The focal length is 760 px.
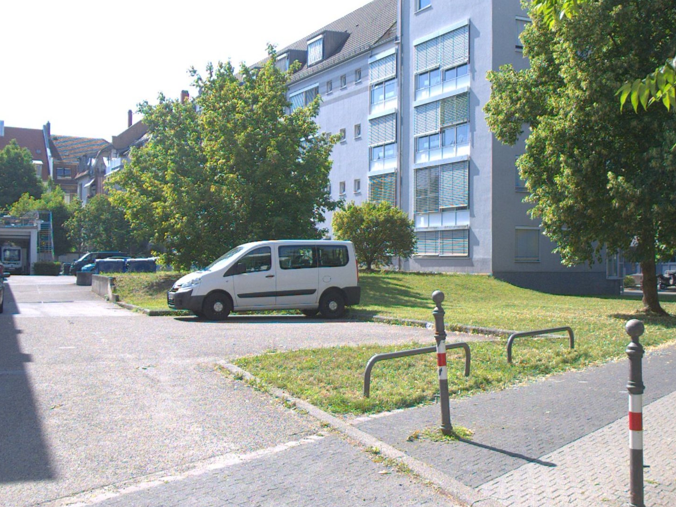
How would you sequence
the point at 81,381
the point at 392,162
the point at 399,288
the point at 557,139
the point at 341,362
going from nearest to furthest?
the point at 81,381
the point at 341,362
the point at 557,139
the point at 399,288
the point at 392,162

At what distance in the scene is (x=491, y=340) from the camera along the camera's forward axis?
37.6ft

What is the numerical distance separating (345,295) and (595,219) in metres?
6.46

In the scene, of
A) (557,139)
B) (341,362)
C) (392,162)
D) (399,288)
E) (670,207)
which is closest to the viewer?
(341,362)

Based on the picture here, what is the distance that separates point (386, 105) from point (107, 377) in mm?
34566

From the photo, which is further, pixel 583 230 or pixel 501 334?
pixel 583 230

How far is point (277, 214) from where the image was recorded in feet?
89.0

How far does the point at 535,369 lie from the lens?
937 cm

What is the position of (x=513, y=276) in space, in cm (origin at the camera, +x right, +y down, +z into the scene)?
(800, 98, 3445)

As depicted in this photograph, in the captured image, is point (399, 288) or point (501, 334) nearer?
point (501, 334)

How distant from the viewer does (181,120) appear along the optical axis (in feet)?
92.7

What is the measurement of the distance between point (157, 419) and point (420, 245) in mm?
32594

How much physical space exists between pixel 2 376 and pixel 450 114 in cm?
3114

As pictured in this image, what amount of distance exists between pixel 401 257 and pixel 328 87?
13.2 metres

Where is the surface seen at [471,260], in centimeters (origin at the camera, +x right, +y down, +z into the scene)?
(622, 31, 3538)

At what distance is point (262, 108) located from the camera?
27250 millimetres

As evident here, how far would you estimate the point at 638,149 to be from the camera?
1750 cm

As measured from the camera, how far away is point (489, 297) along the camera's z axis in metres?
26.5

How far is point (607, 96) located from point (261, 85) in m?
15.0

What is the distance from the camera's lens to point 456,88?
3654 centimetres

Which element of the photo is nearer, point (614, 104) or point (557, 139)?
point (614, 104)

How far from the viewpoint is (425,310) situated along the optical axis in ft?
64.6

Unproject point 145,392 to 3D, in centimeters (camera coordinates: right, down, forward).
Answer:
(-200, 138, 790)
